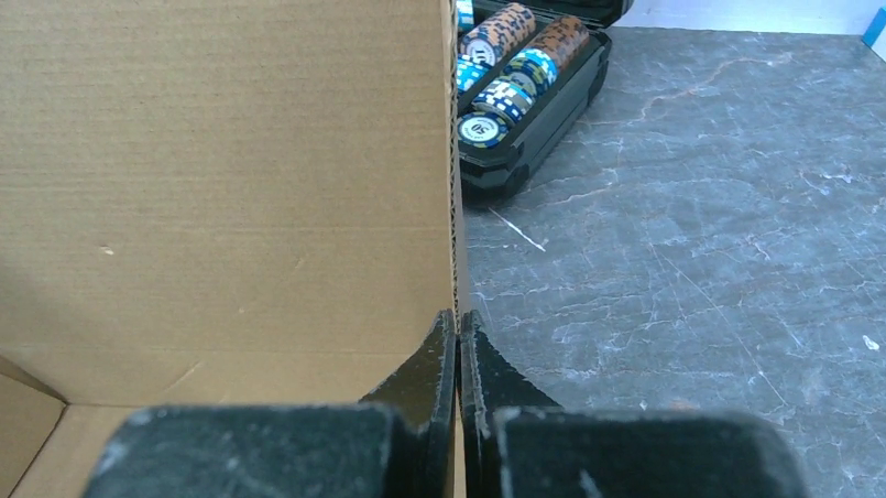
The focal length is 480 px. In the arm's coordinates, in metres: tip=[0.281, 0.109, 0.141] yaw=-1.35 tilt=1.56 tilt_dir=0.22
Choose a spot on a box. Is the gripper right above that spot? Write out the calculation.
Box: at (231, 258)
Where the gripper would land: (478, 453)
Offset right in the picture ≈ -0.088 m
Offset up in the picture ≈ 0.034 m
Picture right, in the arm's axes = (cos(yaw), sin(yaw)) = (cos(-1.35), sin(-1.35)) = (0.219, -0.976)
Picture up, in the arm's axes = (-sin(yaw), cos(yaw)) = (0.976, 0.219)
Move = offset right × picture right + offset up × picture up = -0.088 × (0.219, -0.976) + 0.034 × (0.976, 0.219) = (0.014, 0.093) m
Goal = tip + move = (0.281, 0.109) + (0.014, 0.093) = (0.295, 0.202) m
Distance to move = √(0.014² + 0.093²) = 0.094 m
Lined up (within 0.02 m)? 0.094 ≥ 0.02, so no
